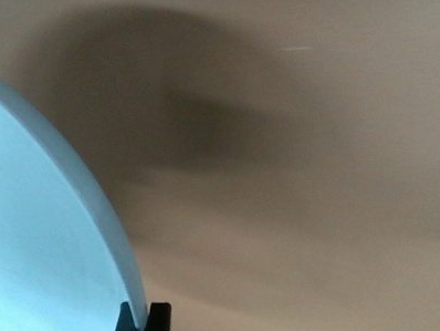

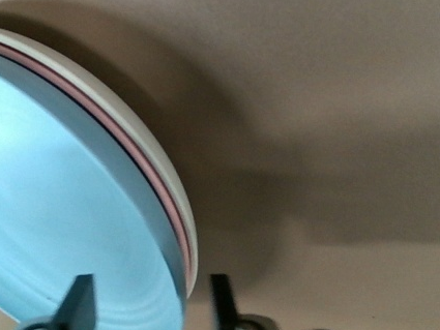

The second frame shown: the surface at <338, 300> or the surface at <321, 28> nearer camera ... the surface at <321, 28>
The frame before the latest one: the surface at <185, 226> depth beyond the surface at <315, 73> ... 8.1 cm
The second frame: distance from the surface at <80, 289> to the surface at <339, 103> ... 11.4 cm
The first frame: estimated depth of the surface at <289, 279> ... 26.7 cm
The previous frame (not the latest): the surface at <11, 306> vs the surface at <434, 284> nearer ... the surface at <11, 306>
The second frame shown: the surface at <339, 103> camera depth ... 14.5 cm
